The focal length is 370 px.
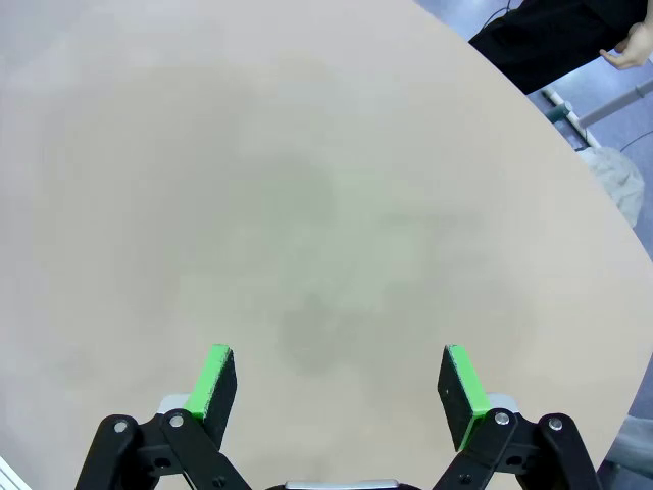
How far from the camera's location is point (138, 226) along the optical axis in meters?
0.243

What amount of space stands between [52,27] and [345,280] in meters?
0.381

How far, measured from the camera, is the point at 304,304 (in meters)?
0.259

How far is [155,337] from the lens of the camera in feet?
0.778

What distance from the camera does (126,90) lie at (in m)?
0.251

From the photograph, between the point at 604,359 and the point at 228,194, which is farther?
the point at 604,359

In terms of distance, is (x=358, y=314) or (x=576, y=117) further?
(x=576, y=117)

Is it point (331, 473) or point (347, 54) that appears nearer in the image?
point (331, 473)

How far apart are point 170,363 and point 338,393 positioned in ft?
0.401

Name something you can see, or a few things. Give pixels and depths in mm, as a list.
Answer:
- pale crumpled cloth (622, 183): 826 mm
- bare tabletop (255, 204): 260 mm

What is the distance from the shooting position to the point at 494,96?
1.031 ft

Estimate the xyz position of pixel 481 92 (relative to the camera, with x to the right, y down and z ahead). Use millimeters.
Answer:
(146, -155, 312)

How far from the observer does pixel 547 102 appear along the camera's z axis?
1.443m

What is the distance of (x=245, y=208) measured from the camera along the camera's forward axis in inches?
10.19

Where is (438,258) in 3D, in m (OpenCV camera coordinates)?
(0.086, 0.004, 0.281)

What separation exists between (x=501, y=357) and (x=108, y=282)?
0.317m

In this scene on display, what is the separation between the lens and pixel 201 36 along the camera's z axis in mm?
267

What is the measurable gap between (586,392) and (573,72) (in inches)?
77.25
